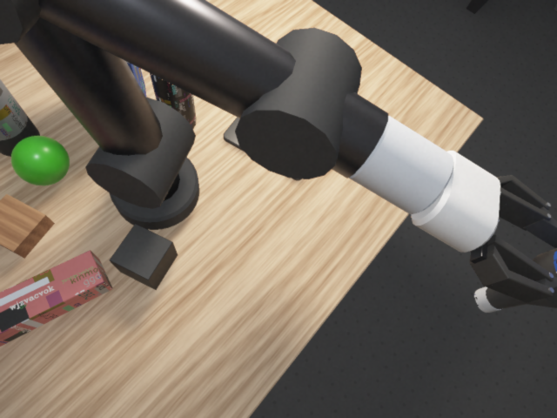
* **the block at (144, 256) depth estimate (centimetres):** 45
* **camera distance the ball at (40, 160) minus the spot at (360, 177) (centimetres):** 14
* **sensor-to-spot at (547, 320) distance (centimetres):** 127
* **the spot at (166, 115) z distance from camera (centimetres):** 43
* **depth of the spot at (473, 406) (centimetres):** 112
* **the ball at (40, 160)–the block at (144, 256) distance (centimetres):** 19
* **the spot at (198, 133)/the spot at (141, 65) closer to camera:** spot at (141, 65)
* **true distance the spot at (198, 133) to the spot at (141, 65) (centimetres):** 31
